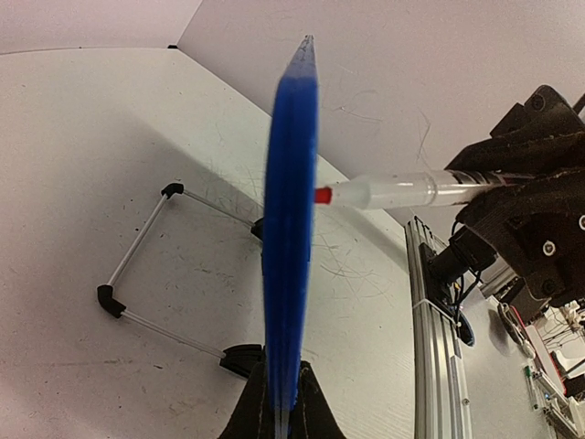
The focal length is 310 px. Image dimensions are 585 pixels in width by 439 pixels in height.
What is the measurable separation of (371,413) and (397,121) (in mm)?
578

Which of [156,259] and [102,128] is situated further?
[102,128]

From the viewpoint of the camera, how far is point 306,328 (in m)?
0.292

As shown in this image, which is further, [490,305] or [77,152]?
[490,305]

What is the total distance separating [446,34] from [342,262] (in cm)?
53.6

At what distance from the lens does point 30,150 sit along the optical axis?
22.5cm

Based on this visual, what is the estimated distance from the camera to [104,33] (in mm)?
467

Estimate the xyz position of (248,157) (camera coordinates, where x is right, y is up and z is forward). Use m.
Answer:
(-0.056, 0.086, 0.470)

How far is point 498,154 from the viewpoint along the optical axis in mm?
86

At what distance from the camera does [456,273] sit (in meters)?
0.522

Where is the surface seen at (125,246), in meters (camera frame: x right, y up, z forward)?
(-0.131, -0.027, 0.233)

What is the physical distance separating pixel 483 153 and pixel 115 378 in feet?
0.730

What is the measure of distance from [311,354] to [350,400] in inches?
2.36

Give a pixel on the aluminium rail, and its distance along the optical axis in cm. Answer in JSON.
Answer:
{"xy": [434, 312], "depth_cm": 45.4}

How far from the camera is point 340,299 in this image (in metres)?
0.358

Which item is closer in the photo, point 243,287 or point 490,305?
point 243,287

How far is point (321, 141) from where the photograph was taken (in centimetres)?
69.7

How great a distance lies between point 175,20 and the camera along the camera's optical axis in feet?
2.027
